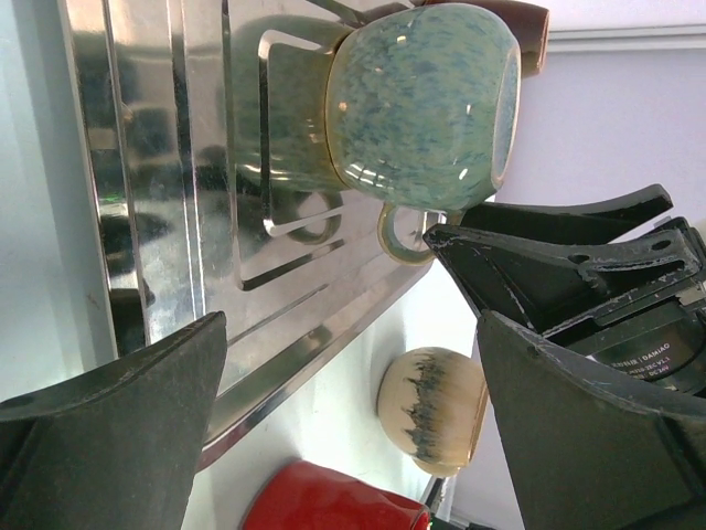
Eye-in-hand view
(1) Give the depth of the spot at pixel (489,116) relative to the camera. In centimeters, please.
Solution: 19.7 centimeters from the camera.
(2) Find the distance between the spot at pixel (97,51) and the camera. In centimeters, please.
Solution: Depth: 11.4 centimeters.
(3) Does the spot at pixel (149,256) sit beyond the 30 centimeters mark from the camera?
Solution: no
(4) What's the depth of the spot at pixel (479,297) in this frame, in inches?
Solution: The spot at pixel (479,297) sits about 9.5 inches away.
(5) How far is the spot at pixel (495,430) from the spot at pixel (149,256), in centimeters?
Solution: I'd say 95.4 centimeters.
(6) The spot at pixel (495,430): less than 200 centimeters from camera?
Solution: yes
